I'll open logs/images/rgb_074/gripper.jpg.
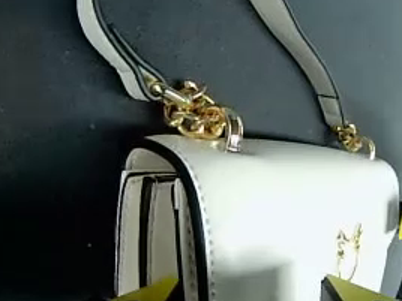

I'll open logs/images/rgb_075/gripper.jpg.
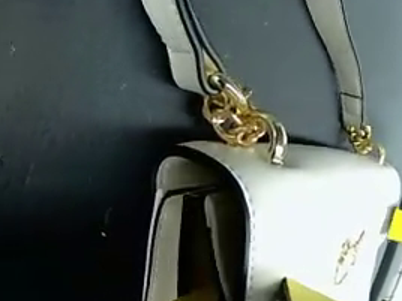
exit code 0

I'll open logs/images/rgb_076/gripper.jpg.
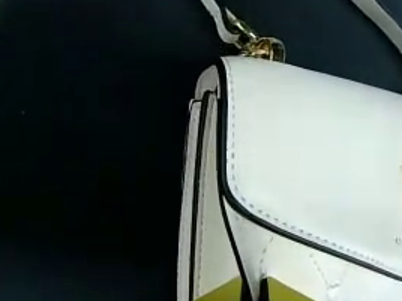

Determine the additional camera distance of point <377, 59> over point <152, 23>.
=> 3.4 cm
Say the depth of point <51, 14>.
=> 13.9 cm
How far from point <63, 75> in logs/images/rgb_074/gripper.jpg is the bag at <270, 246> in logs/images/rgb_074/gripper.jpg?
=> 9.6 cm
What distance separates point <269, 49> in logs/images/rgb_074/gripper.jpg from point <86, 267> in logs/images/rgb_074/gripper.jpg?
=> 14.2 cm
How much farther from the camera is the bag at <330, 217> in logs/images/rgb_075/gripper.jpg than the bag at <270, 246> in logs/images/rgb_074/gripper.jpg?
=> 2.1 cm
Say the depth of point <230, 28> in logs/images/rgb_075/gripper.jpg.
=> 11.3 cm
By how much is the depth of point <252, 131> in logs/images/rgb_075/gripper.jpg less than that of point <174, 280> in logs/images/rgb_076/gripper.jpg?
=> 3.7 cm
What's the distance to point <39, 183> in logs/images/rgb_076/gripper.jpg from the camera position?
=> 13.5 cm
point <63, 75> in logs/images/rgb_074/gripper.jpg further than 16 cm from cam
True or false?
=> false
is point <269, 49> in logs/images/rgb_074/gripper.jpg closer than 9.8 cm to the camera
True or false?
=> false
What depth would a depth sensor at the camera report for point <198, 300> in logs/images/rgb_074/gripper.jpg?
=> 9.1 cm
